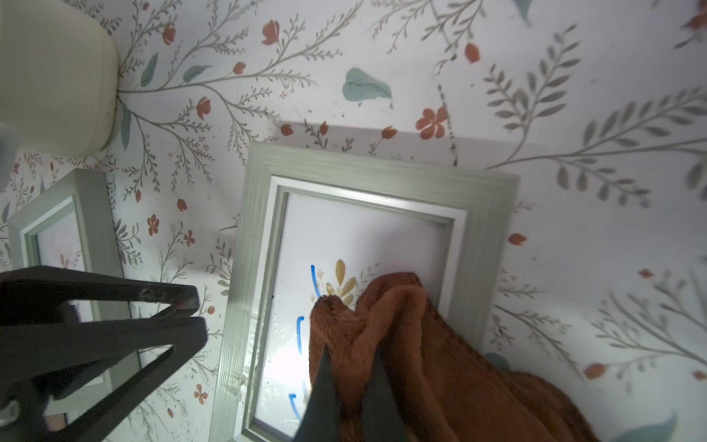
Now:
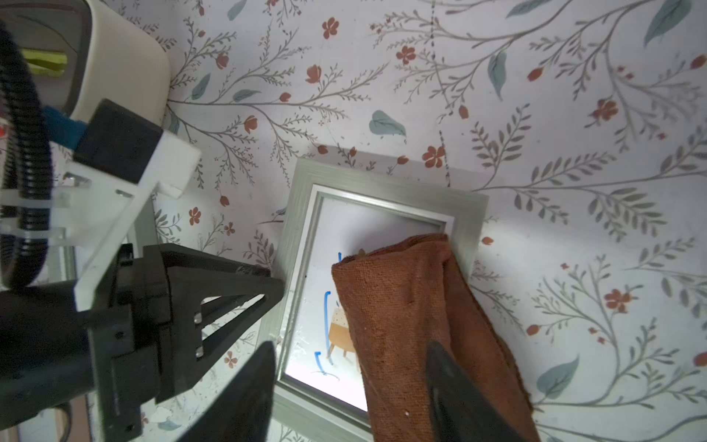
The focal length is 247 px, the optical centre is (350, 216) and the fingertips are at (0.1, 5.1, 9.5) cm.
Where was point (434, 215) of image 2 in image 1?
[437, 210]
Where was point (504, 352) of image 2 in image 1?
[540, 410]
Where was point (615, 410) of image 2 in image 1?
out of view
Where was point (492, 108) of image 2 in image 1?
[516, 40]
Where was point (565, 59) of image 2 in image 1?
out of view
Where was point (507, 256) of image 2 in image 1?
[550, 261]
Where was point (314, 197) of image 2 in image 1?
[274, 193]
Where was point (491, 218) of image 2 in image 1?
[522, 206]
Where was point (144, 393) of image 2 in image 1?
out of view
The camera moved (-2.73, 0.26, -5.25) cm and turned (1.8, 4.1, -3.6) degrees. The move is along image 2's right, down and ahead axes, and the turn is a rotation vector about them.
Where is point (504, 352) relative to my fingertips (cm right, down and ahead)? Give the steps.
Same point in image 1: (540, 410)
Lens distortion: small
Corrected for the turn = (540, 410) rotated by (-1.8, -4.1, 3.6) degrees = (505, 424)
Parallax in y = 424 - 352 = 72 px
Pixels from centre = 424 - 216 = 208 px
Depth = (focal length * move down - pixels from centre * move ahead) / parallax = (247 * 0.26 - 208 * (-5.25)) / 72 = (64.22 - (-1092)) / 72 = 1156.22 / 72 = 16.1 cm
Right of the camera ~ 10.1 cm
Down from the camera ~ 8.3 cm
Offset = (right, down, depth) - fingertips = (10.1, 8.3, 16.1) - (0.1, 5.1, 9.5) = (10.0, 3.2, 6.6) cm
If I closed now, would that point be between the fingertips? no
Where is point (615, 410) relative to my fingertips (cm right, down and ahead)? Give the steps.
Same point in image 1: out of view, so can't triangulate
Estimated depth ~ 15.5 cm
Right of the camera ~ 16.7 cm
Down from the camera ~ 11.4 cm
Offset = (right, down, depth) - fingertips = (16.7, 11.4, 15.5) - (0.1, 5.1, 9.5) = (16.6, 6.3, 6.0) cm
If I closed now, would that point be between the fingertips? no
